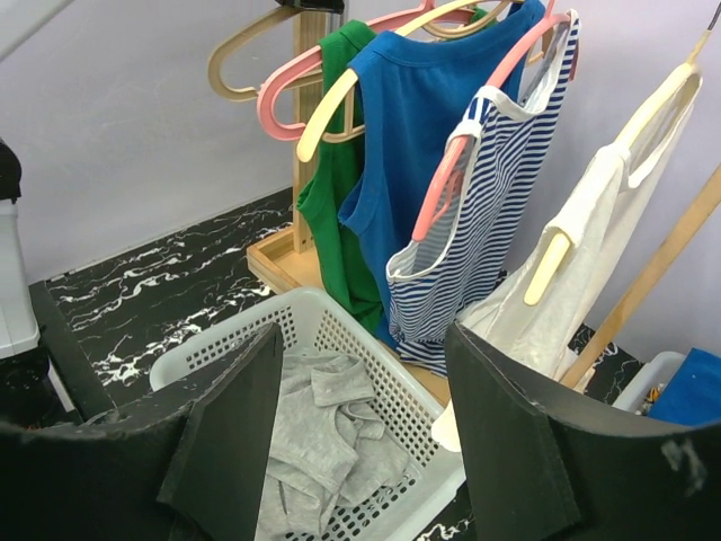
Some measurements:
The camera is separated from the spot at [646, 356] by seventy-five centimetres.
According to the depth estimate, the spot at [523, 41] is thirty-seven centimetres from the camera.
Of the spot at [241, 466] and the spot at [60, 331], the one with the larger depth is the spot at [60, 331].
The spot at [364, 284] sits sixty-seven centimetres from the camera.
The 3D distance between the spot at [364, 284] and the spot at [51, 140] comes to fifty-five centimetres.
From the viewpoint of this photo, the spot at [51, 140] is sixty-nine centimetres away.
